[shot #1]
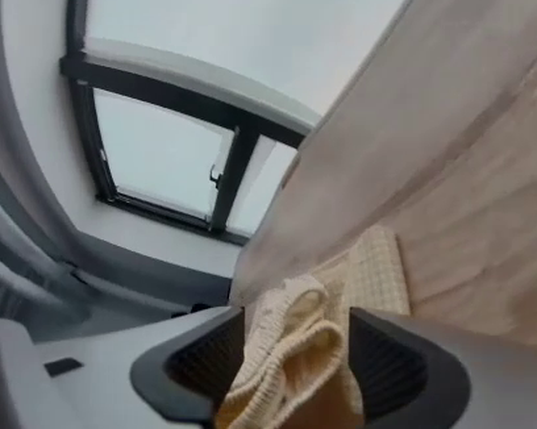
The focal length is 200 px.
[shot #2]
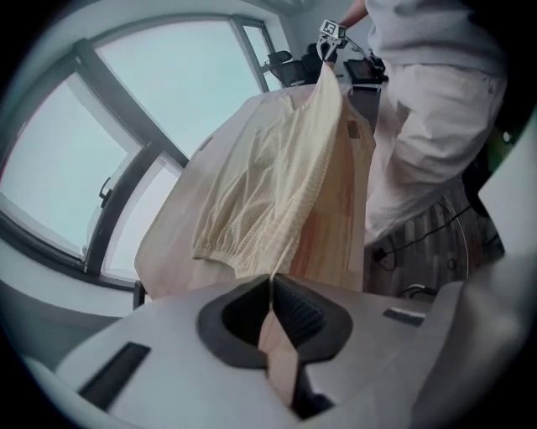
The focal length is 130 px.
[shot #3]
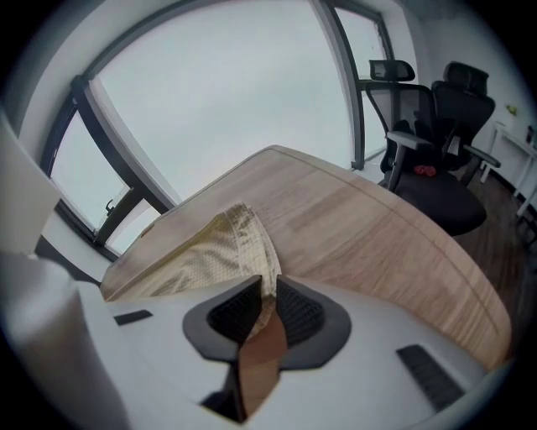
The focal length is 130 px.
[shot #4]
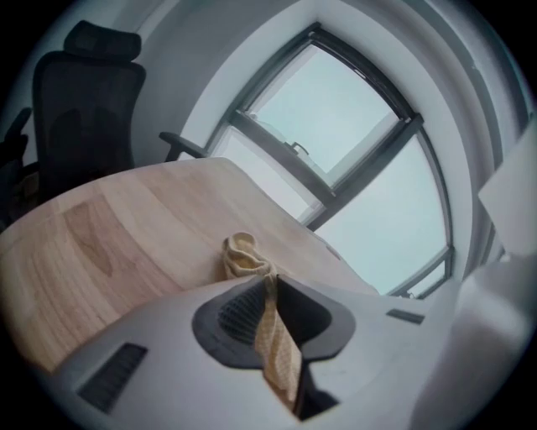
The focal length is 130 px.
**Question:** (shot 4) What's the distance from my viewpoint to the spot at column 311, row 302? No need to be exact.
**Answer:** 0.07 m

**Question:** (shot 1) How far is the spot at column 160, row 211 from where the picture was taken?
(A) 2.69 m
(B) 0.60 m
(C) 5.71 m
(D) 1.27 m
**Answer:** D

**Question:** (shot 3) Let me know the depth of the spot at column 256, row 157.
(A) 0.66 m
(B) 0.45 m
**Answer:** B

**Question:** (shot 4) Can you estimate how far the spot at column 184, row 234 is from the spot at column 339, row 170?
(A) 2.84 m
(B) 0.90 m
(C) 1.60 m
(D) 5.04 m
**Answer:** B

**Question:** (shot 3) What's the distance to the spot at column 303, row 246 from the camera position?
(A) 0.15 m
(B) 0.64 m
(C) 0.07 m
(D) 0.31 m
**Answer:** A

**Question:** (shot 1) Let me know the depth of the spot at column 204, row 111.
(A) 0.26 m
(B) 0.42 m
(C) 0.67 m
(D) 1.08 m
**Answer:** C

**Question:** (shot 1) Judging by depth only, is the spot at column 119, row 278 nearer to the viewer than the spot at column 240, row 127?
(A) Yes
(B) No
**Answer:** B

